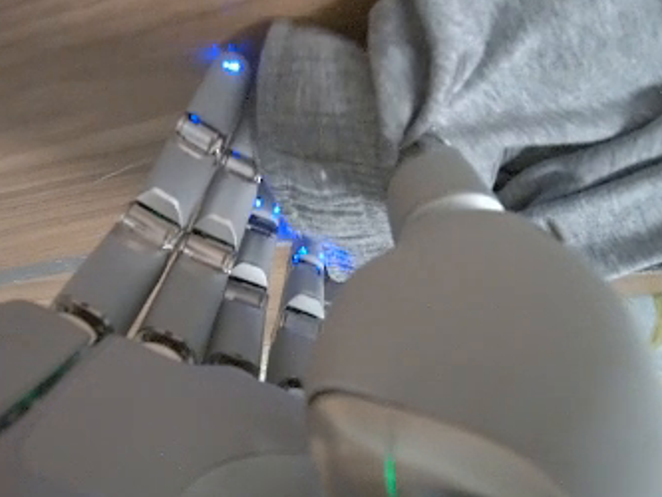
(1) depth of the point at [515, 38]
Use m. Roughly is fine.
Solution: 0.12
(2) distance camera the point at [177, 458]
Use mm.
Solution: 59
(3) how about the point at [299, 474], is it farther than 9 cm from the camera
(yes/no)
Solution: No
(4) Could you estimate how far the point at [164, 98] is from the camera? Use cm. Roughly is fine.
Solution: 13
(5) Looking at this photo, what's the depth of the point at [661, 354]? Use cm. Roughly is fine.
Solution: 43
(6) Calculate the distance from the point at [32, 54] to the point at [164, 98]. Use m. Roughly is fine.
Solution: 0.04
